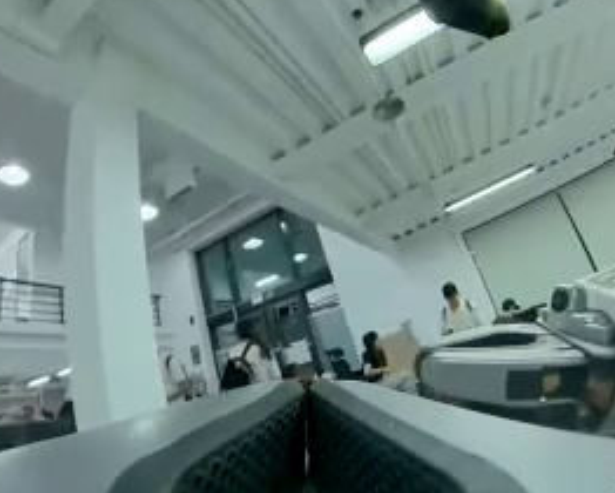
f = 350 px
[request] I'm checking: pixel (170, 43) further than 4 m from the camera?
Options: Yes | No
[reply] No
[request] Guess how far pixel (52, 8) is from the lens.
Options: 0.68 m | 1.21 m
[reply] 1.21 m
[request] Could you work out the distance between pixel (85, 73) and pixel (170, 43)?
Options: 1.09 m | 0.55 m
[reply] 0.55 m
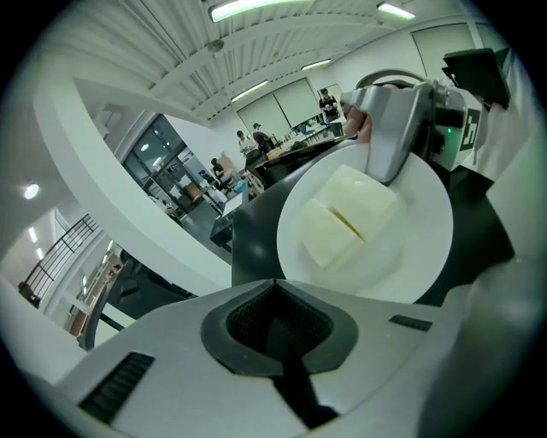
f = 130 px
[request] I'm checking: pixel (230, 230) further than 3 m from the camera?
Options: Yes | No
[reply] No
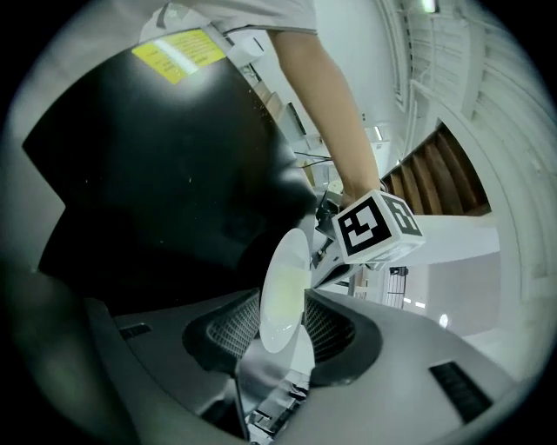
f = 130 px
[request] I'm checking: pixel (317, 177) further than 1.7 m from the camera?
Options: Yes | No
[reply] Yes
